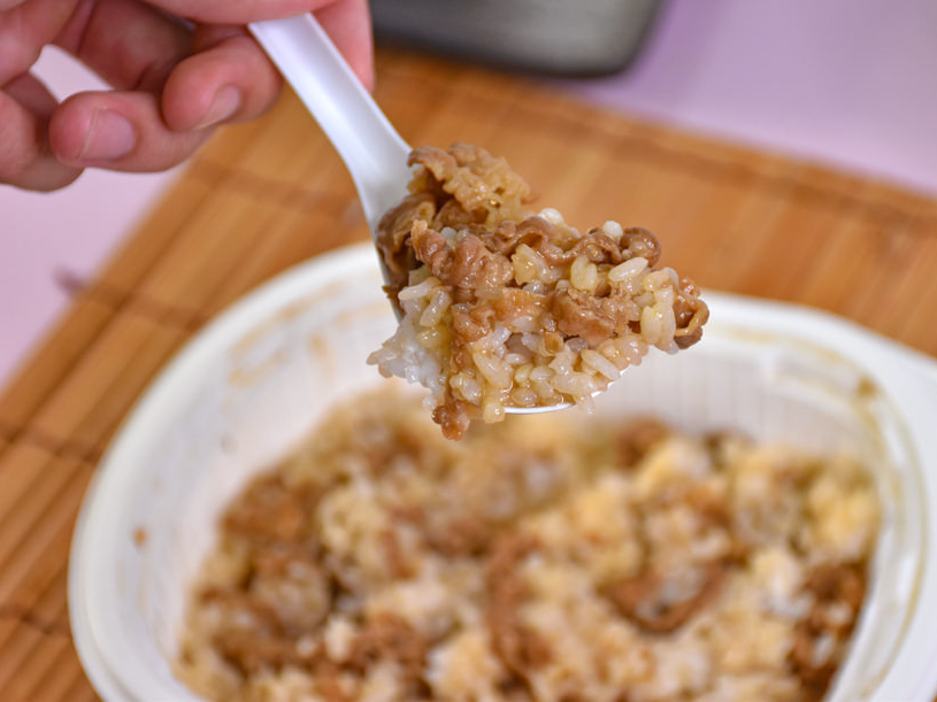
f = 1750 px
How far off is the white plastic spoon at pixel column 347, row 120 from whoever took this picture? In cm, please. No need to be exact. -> 34 cm
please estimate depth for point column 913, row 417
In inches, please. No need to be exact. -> 14 in
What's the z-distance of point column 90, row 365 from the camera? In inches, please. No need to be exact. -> 16 in
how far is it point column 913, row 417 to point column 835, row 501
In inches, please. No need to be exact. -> 1 in
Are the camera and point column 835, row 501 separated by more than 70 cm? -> no
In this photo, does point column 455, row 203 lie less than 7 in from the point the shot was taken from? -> no
